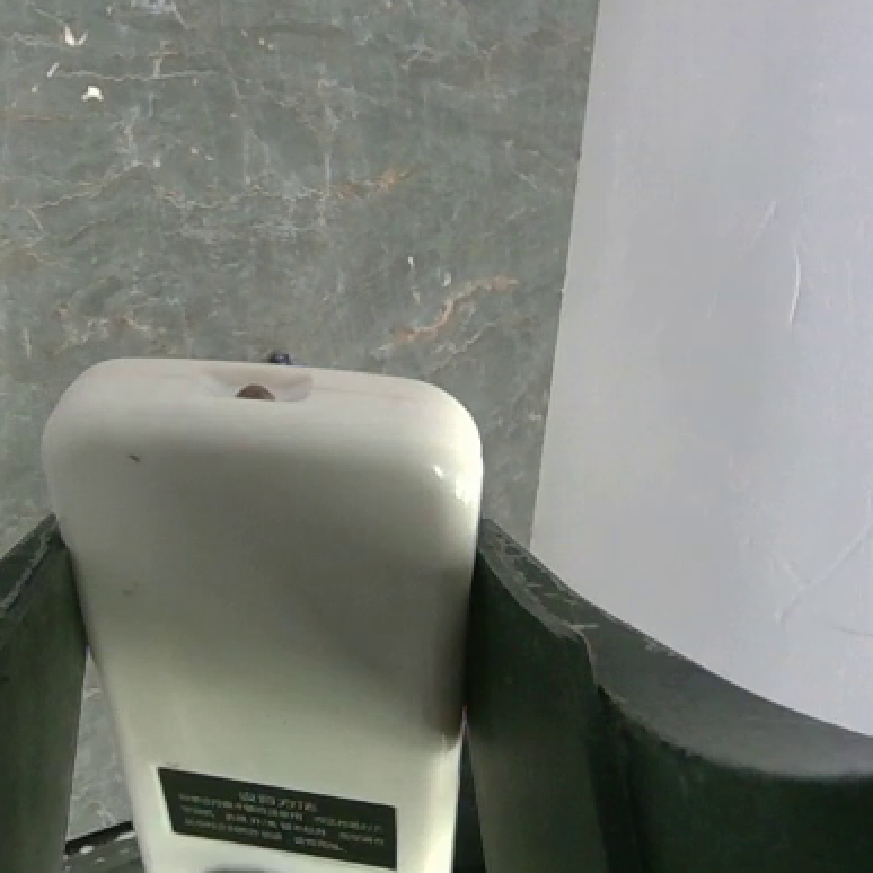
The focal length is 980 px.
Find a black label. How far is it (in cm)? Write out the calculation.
Position in the image: (226, 810)
Opposite edges: (165, 799), (396, 838)
Size in pixels = sqrt((396 - 165)^2 + (838 - 799)^2) = 234 px
Physical size: about 3.5 cm
Distance = focal length * physical size / size in pixels = 980 * 3.5 / 234 = 14.7 cm
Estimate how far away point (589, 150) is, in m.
0.832
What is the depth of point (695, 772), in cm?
6.1
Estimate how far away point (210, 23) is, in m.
0.480
